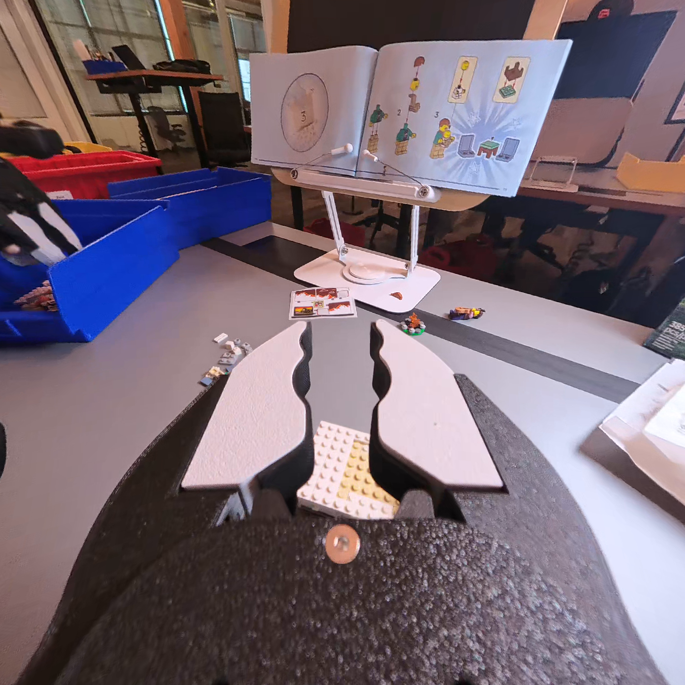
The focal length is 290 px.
**Which would the camera see as farther away: point x=521, y=158 or point x=82, y=191?**
Point x=82, y=191

**Tell me the distance between the camera and point x=182, y=666. No need to be exact.**
4 centimeters

**Let me know the depth of point x=389, y=138. No need to be exact.**
34 centimeters

**How far off is point x=420, y=82 from whoever took this picture? No need to be exact.**
31 centimeters

